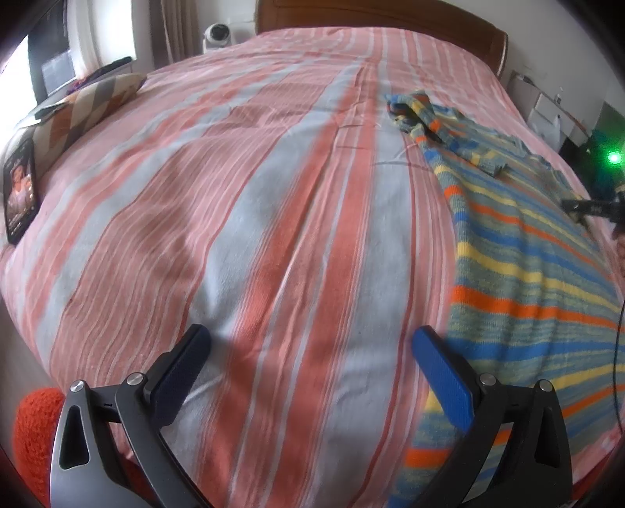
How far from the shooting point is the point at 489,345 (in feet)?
0.294

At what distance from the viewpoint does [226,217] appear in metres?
0.130

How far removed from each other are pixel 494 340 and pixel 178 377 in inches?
5.67

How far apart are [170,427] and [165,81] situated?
1.998 feet

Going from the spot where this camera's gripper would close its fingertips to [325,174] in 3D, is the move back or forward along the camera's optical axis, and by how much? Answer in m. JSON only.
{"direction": "forward", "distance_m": 0.025}

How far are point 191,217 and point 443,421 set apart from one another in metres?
0.169

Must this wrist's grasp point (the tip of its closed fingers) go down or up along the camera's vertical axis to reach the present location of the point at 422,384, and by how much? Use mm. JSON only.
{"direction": "down", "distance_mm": 22}

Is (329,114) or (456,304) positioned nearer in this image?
(456,304)

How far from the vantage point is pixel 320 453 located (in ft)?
0.245

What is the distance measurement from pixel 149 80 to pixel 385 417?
76.3 centimetres

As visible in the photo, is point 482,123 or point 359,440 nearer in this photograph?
point 359,440

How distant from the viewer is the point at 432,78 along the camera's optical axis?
0.581 metres

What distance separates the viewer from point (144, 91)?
33.5 centimetres

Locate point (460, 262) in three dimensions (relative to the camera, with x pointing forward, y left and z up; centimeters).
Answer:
(11.5, -8.4, -0.4)

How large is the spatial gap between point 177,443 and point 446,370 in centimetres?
11.5

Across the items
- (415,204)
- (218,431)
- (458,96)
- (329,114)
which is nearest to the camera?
(218,431)

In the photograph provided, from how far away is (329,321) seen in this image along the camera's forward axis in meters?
0.102

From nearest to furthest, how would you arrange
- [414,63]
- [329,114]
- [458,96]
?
1. [329,114]
2. [458,96]
3. [414,63]

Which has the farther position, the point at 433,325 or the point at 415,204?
the point at 415,204

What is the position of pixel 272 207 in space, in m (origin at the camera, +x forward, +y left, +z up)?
(0.135, 0.021, 0.028)

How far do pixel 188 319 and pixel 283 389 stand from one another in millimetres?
52

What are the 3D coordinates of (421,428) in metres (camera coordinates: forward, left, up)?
(0.078, -0.050, -0.076)

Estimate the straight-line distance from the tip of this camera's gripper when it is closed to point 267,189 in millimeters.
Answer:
81

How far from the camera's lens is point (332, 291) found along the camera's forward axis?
0.357 feet

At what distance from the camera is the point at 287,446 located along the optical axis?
7.5 cm

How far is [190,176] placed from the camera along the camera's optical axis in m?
0.150

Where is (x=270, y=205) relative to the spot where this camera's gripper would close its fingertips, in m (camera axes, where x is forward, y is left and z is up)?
(0.005, 0.022, 0.064)
